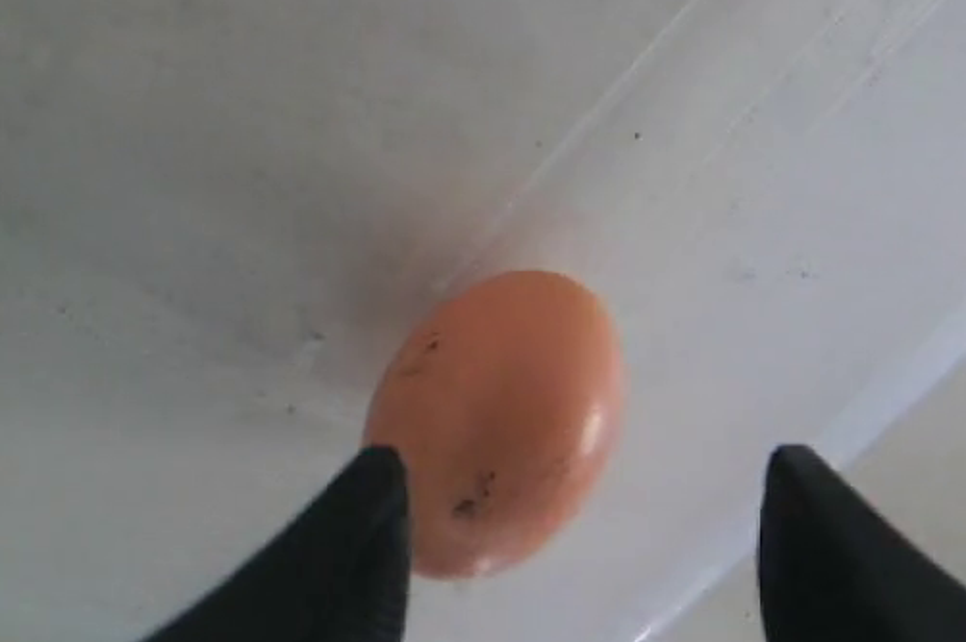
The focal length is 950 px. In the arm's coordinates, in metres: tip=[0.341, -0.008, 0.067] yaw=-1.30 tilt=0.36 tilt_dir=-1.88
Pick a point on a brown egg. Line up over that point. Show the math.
Brown egg: pixel (499, 396)
Spot straight below the gripper: (505, 298)
Offset right in the image ≈ -0.005 m
Offset up in the image ≈ -0.010 m
Image right, in the arm's axes = (cos(yaw), sin(yaw)) = (cos(-1.30), sin(-1.30)) = (0.267, -0.964)
Image up, in the arm's axes = (-sin(yaw), cos(yaw)) = (0.964, 0.267)
Move = offset right * image right + offset up * image up = -0.005 * (0.267, -0.964) + (-0.010) * (0.964, 0.267) = (-0.011, 0.002) m
Goal = tip + move = (0.341, -0.008) + (-0.011, 0.002) = (0.330, -0.006) m
Distance to move = sqrt((-0.011)^2 + 0.002^2) = 0.011 m
Lined up already (within 0.02 m)? 0.011 < 0.02, so yes
